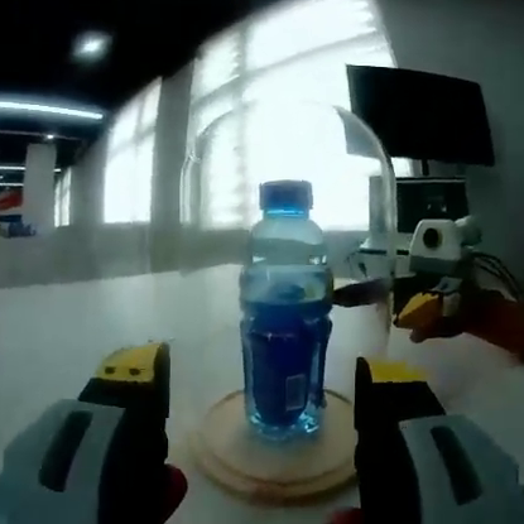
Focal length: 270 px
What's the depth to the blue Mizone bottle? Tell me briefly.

In camera coordinates, the blue Mizone bottle has a depth of 16.9 cm.

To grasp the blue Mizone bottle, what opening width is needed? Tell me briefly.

The real width of the blue Mizone bottle is roughly 6.0 cm.

